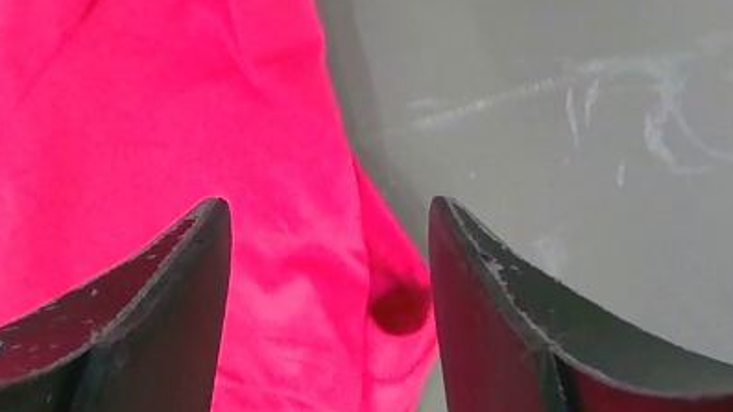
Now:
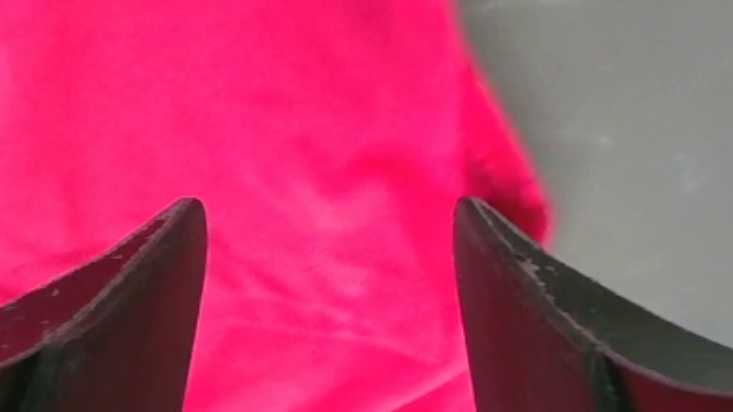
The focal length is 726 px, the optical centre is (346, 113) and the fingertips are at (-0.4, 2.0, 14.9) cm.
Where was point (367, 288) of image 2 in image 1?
[302, 365]
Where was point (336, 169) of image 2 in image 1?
[272, 268]
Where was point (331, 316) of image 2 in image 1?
[276, 395]
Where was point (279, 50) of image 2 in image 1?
[222, 177]
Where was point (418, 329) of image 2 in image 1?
[344, 397]
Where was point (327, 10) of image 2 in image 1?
[255, 144]
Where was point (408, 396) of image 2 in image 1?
out of view
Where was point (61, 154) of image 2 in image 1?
[54, 270]
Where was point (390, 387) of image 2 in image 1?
out of view
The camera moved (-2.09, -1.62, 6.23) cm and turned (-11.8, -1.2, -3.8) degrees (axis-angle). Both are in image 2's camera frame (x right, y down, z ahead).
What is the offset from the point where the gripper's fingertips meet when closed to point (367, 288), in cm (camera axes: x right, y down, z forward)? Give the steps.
Match in image 1: (302, 365)
Lens distortion: small
Without the rotation = (302, 365) rotated by (11.8, 1.2, 3.8) degrees = (308, 204)
Disparity in y = 204 - 288 = -84 px
Pixels from centre = 204 - 113 = 91 px
Depth = (focal length · move down - pixels from centre · move ahead) / disparity = (726 · (-1.62) - 91 · 6.23) / (-84) = (-1176.12 - 566.93) / (-84) = -1743.05 / (-84) = 20.8 cm
Right of the camera = (x - centre x) · depth / focal length = (367 - 346) · 20.8 / 726 = 0.6 cm
Down from the camera = (y - centre y) · depth / focal length = (288 - 113) · 20.8 / 726 = 5.0 cm
Offset = (right, down, depth) - fingertips = (0.6, 5.0, 20.8) - (-0.4, 2.0, 14.9) = (1.0, 3.0, 5.9) cm
Is that point where the fingertips would close? no
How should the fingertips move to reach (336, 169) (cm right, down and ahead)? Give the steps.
Match in image 1: (272, 268)
Lens distortion: small
Without the rotation = (272, 268) rotated by (11.8, 1.2, 3.8) degrees = (284, 112)
Disparity in y = 112 - 169 = -57 px
Pixels from centre = 112 - 113 = -1 px
Depth = (focal length · move down - pixels from centre · move ahead) / disparity = (726 · (-1.62) - (-1) · 6.23) / (-57) = (-1176.12 - (-6.23)) / (-57) = -1169.89 / (-57) = 20.5 cm
Right of the camera = (x - centre x) · depth / focal length = (336 - 346) · 20.5 / 726 = -0.3 cm
Down from the camera = (y - centre y) · depth / focal length = (169 - 113) · 20.5 / 726 = 1.6 cm
Offset = (right, down, depth) - fingertips = (-0.3, 1.6, 20.5) - (-0.4, 2.0, 14.9) = (0.1, -0.4, 5.6) cm
Is that point where the fingertips would close? no
